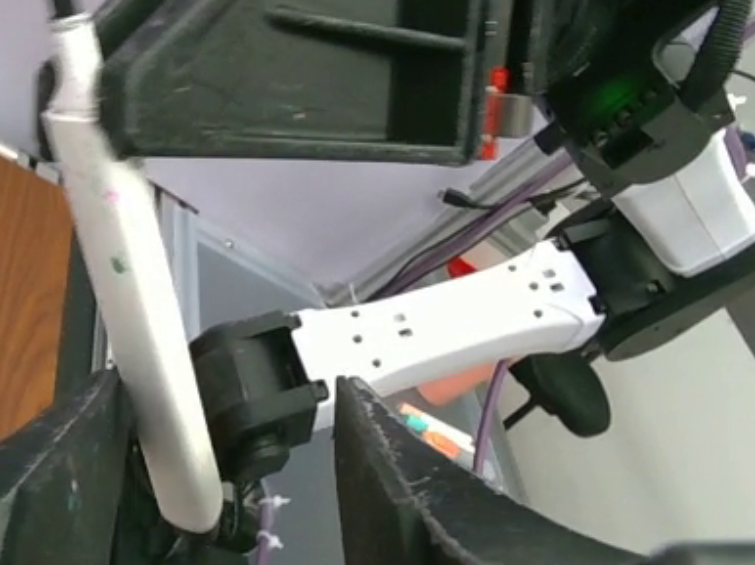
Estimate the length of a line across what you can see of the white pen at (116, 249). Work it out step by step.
Real size: about 1.3 cm
Edge pixels: (84, 259), (161, 236)
Apparent size = sqrt((161 - 84)^2 + (259 - 236)^2) = 80 px
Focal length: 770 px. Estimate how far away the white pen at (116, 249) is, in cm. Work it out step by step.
Distance from the camera = focal length * real size / apparent size = 770 * 1.3 / 80 = 12.5 cm
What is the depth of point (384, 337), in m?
0.458
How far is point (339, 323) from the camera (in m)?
0.462
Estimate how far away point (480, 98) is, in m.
0.152
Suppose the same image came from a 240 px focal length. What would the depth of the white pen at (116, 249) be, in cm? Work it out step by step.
Distance from the camera = focal length * real size / apparent size = 240 * 1.3 / 80 = 3.9 cm
